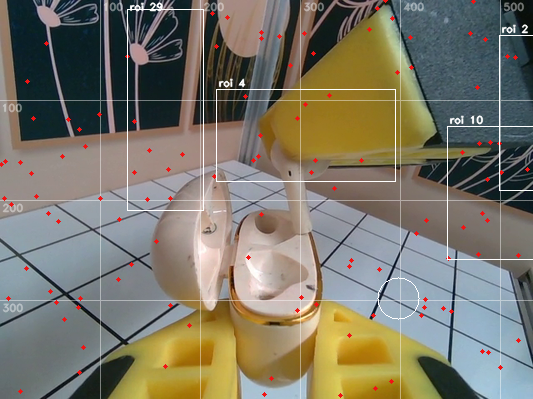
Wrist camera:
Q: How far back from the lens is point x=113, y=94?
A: 21.7 in.
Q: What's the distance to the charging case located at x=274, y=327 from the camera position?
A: 2.8 in.
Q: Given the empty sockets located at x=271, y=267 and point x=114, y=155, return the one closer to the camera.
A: The empty sockets located at x=271, y=267.
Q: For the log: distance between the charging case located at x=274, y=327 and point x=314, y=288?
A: 0.5 in.
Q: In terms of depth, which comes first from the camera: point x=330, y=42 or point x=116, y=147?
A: Point x=116, y=147.
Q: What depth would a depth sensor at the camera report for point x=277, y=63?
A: 34.0 in.
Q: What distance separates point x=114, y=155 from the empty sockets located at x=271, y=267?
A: 23.3 in.
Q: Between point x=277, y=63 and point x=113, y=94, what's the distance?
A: 18.2 in.
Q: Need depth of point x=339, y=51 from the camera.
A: 3.1 in.
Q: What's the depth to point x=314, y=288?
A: 3.1 in.
